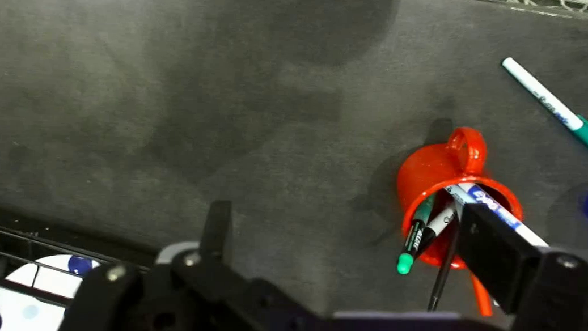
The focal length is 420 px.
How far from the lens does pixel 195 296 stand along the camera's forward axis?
0.101 m

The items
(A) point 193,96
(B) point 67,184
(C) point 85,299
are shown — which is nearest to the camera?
(C) point 85,299

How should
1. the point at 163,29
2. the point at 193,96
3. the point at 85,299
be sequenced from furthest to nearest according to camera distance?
1. the point at 193,96
2. the point at 163,29
3. the point at 85,299

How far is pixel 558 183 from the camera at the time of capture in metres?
0.420

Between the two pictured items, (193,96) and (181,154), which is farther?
(181,154)

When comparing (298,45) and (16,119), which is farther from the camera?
(16,119)

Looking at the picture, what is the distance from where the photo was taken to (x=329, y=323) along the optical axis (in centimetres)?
8.3

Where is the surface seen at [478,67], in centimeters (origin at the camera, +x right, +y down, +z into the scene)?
(16.1, -8.5, 37.4)

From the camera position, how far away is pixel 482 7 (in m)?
0.352

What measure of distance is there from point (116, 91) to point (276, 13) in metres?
0.176

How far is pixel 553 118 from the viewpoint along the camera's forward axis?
39.1 cm

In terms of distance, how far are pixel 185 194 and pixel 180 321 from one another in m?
0.357

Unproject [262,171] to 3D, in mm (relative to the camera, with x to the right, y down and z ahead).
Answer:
(-33, 6, 437)

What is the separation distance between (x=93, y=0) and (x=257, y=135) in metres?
0.192

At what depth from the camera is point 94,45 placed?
0.384 m

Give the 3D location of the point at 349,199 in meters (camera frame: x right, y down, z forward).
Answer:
(0.058, 0.037, 0.446)

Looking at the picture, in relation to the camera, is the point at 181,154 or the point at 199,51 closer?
the point at 199,51

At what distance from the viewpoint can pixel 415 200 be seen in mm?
345

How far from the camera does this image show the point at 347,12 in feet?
1.180

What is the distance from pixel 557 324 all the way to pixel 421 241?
268 millimetres

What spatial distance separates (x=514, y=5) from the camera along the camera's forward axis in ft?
1.157

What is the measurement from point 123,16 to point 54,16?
0.218ft

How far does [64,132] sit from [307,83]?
0.859 ft
